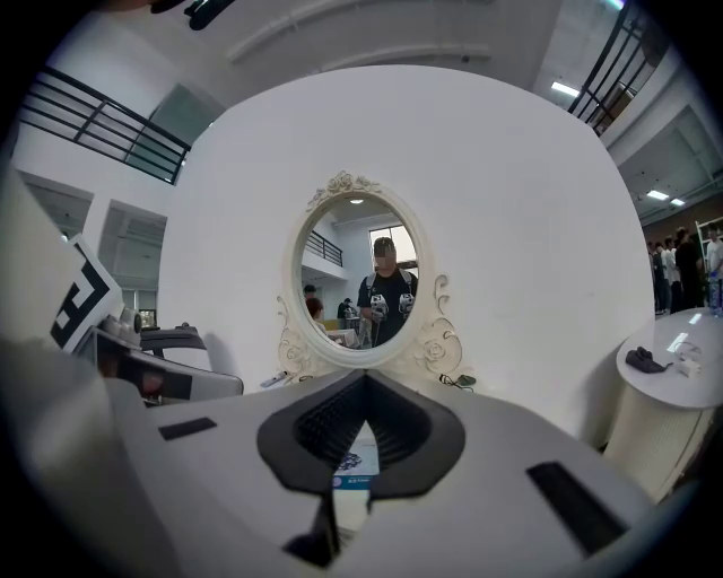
Is point <445, 351> or point <250, 332> the nearer one?
Answer: point <445, 351>
What's the depth of point <508, 370> in this frame, in cm? Number only.
Answer: 40.9
camera distance: point <342, 219> less than point <383, 346>? Answer yes or no.
Answer: No.
Out of point <294, 164> and point <471, 151>, which one is the farther away?
Answer: point <294, 164>
